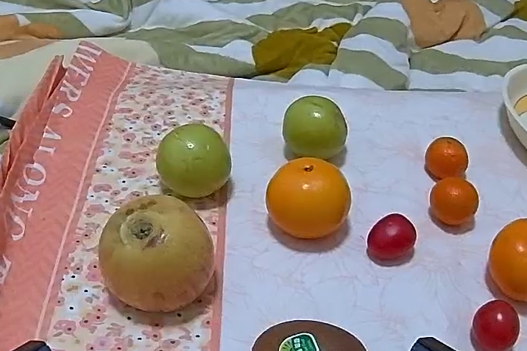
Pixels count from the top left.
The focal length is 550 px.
which direction does the cherry tomato at x=392, y=236 need to be dragged to reach the large yellow-green apple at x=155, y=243, right or left?

left

The large yellow-green apple wider than 0.04 metres?

yes

